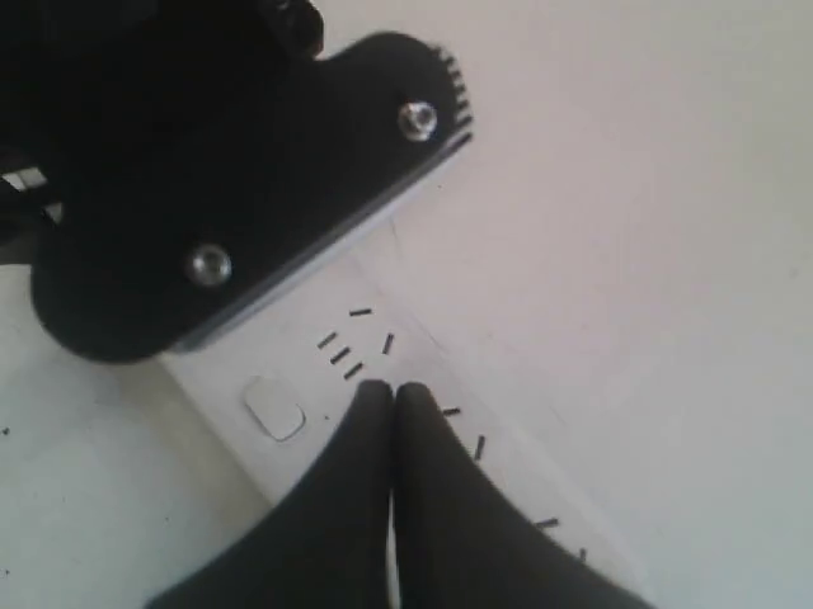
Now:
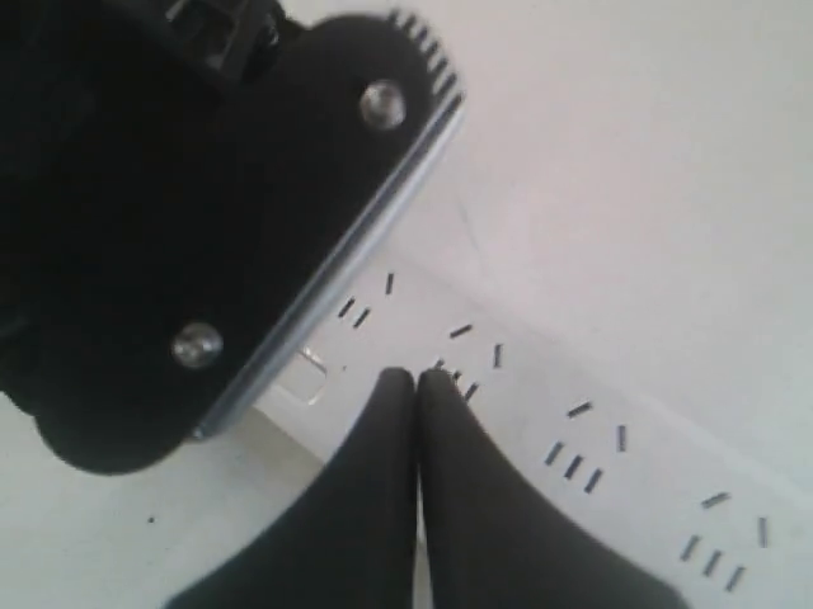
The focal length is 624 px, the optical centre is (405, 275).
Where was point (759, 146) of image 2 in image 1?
[680, 183]
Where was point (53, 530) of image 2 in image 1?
out of view
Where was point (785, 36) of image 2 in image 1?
[720, 91]
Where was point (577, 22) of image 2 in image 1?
[543, 38]
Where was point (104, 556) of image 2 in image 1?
out of view
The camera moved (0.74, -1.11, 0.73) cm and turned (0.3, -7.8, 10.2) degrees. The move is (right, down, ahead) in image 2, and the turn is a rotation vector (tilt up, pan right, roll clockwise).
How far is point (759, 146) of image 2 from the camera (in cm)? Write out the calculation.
Same point in image 1: (680, 183)
Lens distortion: small
With the camera's turn undone = (680, 183) rotated by (-0.3, 7.8, -10.2) degrees = (765, 121)
Shift in y = 121 - 146 = -25 px
Pixels from centre = 121 - 275 = -154 px
Depth = (focal length * move down - pixels from centre * move ahead) / shift = (624 * (-1.11) - (-154) * 0.73) / (-25) = (-692.64 - (-112.42)) / (-25) = -580.22 / (-25) = 23.2 cm
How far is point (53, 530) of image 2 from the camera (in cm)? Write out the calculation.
Same point in image 1: out of view, so can't triangulate
Depth by eye ≈ 20.3 cm
